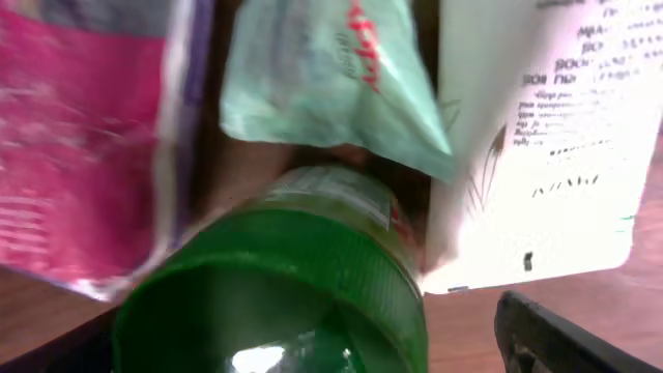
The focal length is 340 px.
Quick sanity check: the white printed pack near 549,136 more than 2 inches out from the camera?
Yes
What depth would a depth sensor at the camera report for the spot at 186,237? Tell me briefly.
Estimated at 6.3 inches.
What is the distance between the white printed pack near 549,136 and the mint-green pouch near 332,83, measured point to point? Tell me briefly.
Straight line: 2.2 inches.
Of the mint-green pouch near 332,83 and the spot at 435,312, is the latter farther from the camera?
Yes
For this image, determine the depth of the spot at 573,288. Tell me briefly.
Roughly 5.1 inches.
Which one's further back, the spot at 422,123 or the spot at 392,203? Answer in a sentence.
The spot at 392,203 is further.
